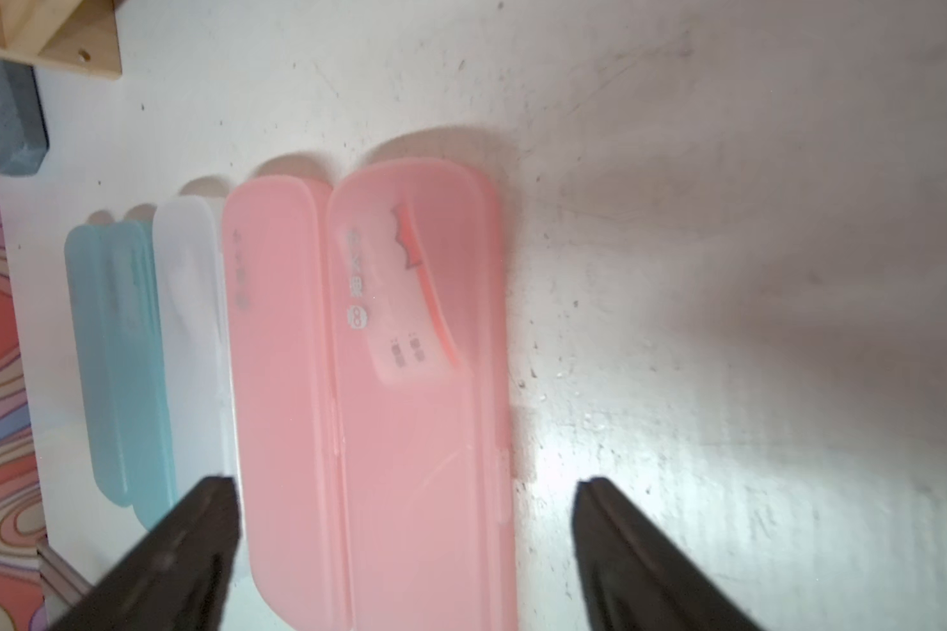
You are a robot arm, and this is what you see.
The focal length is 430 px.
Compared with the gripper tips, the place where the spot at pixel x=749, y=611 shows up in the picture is lower.
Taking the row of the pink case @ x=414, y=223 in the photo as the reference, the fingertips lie below it.
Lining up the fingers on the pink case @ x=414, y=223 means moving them 0.001 metres left and 0.026 metres up.
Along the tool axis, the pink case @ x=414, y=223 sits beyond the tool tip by 0.089 metres.
